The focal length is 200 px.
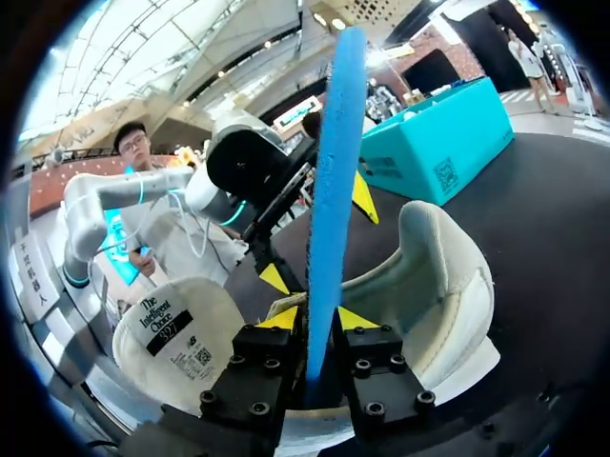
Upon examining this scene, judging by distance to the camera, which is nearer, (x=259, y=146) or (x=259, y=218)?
(x=259, y=146)

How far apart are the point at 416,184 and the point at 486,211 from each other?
0.424 ft

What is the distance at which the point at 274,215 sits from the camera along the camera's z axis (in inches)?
8.65

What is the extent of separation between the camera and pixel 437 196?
0.261 meters

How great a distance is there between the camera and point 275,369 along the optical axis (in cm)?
6.1

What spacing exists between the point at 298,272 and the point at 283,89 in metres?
7.295

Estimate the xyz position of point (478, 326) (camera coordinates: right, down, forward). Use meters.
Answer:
(0.089, 0.051, 0.076)

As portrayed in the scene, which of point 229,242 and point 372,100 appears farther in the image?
point 372,100

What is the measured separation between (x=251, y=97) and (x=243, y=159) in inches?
288.82

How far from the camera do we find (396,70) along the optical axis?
4218 mm

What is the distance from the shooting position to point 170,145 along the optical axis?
4694 mm

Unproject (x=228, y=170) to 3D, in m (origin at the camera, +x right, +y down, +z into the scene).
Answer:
(-0.089, -0.063, 0.178)

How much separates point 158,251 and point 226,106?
22.442 ft

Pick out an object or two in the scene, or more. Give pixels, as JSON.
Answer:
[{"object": "insole", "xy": [333, 170]}]

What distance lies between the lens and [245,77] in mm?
4649

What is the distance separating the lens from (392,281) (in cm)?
12.5

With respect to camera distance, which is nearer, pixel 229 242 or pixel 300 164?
pixel 300 164

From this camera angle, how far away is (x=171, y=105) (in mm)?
3612
